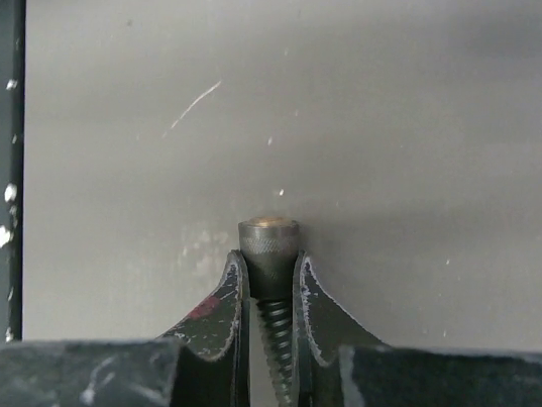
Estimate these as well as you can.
[request] The ribbed hose at pixel (276, 340) is how far from the camera, in millimeters? Use a full sentence.
[reply] The photo places the ribbed hose at pixel (276, 340) at a depth of 140 mm.
